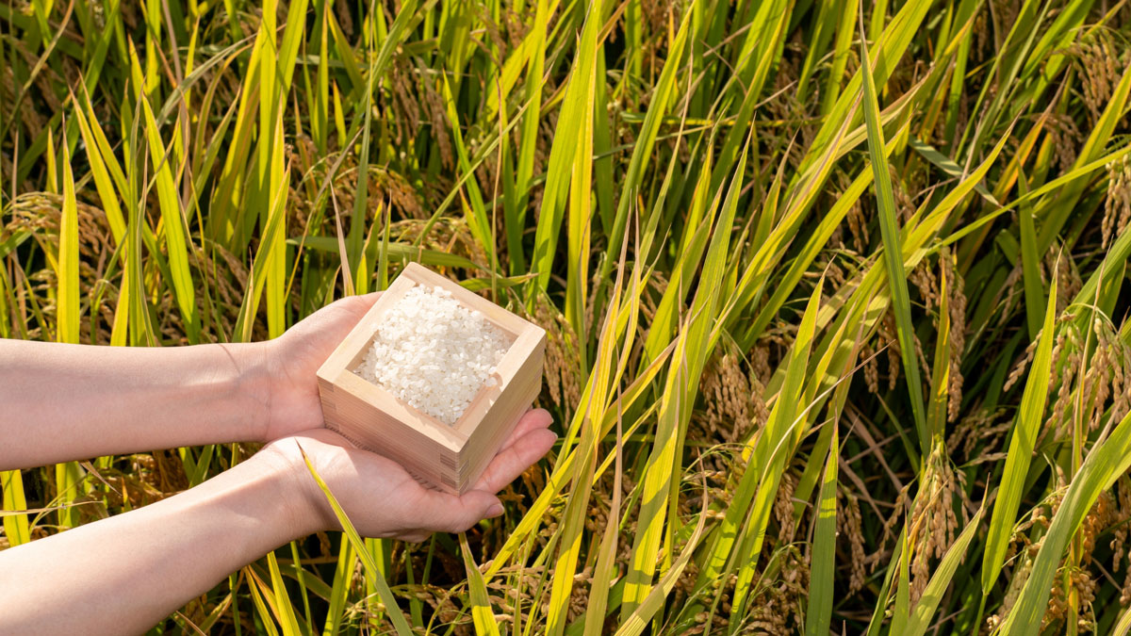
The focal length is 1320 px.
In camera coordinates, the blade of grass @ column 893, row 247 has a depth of 614 millimeters.
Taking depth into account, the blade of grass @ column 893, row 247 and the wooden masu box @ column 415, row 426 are 240 millimeters apart.
